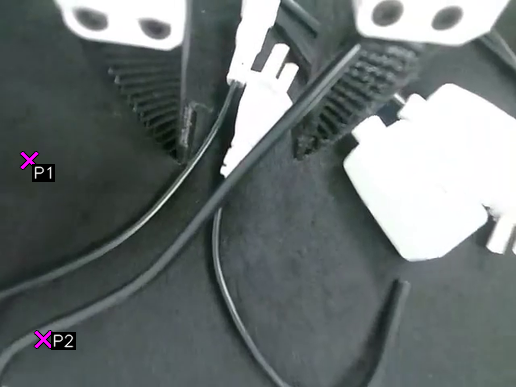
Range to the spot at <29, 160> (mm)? 132 mm
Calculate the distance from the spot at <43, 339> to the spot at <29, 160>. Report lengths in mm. 62 mm
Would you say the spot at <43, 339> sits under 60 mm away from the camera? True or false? False
